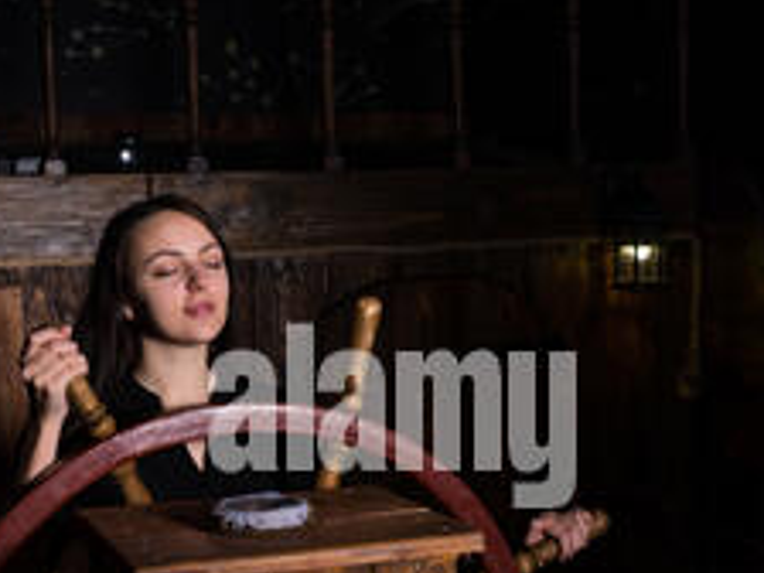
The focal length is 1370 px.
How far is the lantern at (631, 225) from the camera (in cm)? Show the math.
Opposite edges: (626, 175), (639, 289)
Physical size ≈ 30.1 cm
Size in the image = sqrt((639 - 626)^2 + (289 - 175)^2) = 115 px
Distance = focal length * physical size / size in the image = 1370 * 30.1 / 115 = 358.6 cm
